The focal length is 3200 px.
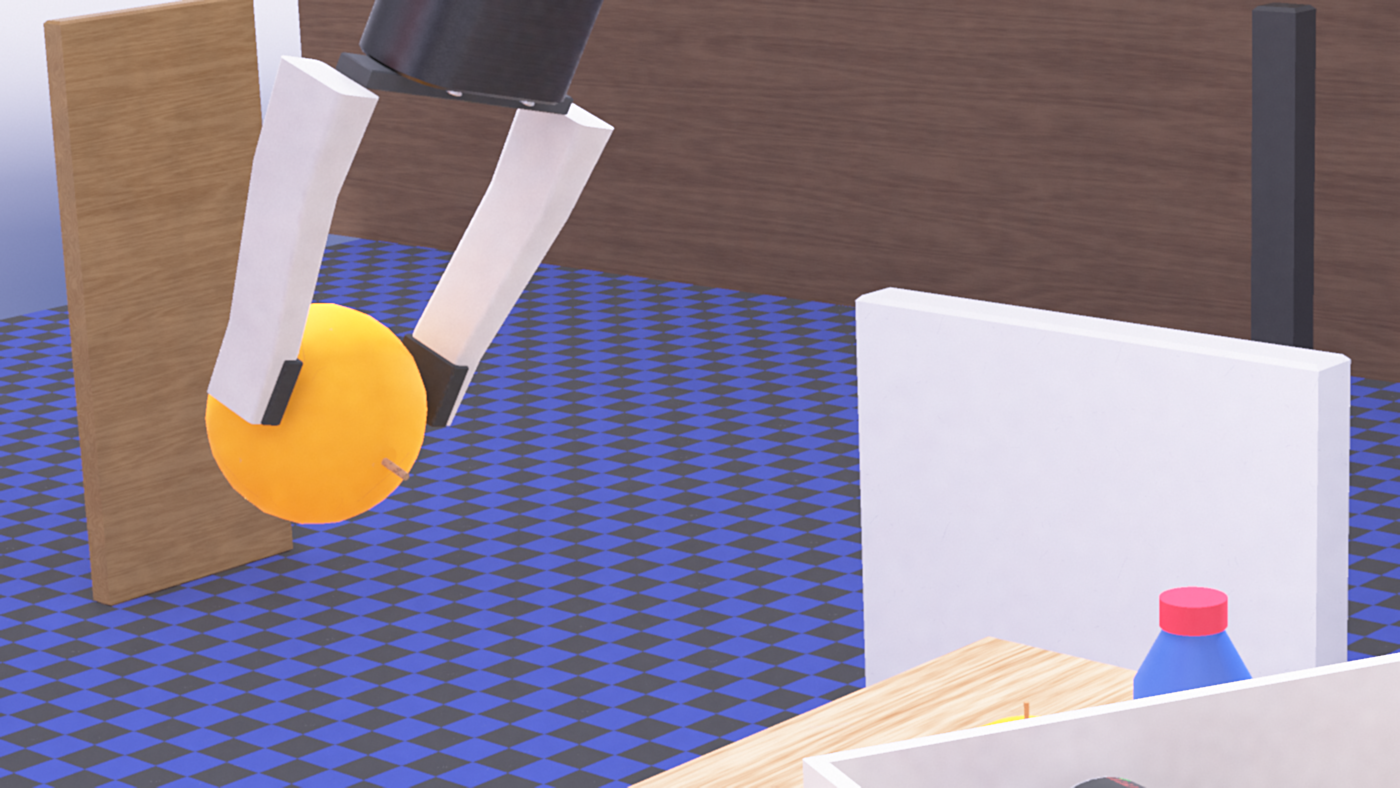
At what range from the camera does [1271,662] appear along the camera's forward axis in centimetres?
243.1

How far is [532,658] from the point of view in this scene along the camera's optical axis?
3.976 m

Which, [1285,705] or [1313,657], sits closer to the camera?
[1285,705]

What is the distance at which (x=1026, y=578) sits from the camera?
101.52 inches

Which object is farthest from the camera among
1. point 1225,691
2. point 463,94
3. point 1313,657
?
point 1313,657

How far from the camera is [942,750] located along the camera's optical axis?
4.151ft

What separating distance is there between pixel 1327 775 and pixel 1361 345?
12.923ft

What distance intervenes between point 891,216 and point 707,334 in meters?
0.400

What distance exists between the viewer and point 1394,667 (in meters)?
1.338

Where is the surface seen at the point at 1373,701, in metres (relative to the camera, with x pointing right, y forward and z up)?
(0.282, 1.337, -0.129)

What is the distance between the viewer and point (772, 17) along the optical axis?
5.833 meters

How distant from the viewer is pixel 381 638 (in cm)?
407.5

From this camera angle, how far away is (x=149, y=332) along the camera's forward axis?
422.9cm

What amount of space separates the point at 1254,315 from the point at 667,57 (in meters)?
3.036

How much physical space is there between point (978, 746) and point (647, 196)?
4.886 metres

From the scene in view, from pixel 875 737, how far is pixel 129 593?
2.783 meters

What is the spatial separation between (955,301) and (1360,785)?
1.287 m

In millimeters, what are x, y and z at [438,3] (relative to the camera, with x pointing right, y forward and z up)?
(-76, 927, 113)

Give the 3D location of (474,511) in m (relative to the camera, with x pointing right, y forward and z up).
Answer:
(-0.326, 4.630, -0.170)

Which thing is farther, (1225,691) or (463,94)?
(1225,691)

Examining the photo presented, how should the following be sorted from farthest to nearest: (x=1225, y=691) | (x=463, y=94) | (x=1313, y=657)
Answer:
(x=1313, y=657) > (x=1225, y=691) > (x=463, y=94)

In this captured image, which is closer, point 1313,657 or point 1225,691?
point 1225,691

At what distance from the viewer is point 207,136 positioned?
167.56 inches
